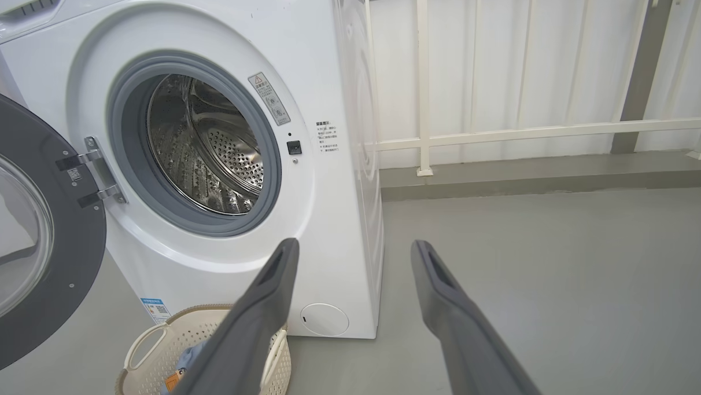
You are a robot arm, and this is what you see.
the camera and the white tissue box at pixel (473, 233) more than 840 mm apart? I can't find the white tissue box in this picture.
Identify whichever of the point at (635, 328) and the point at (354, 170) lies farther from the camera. The point at (635, 328).
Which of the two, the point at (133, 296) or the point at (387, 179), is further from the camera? The point at (387, 179).
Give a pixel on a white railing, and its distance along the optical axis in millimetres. (526, 131), 1122 mm
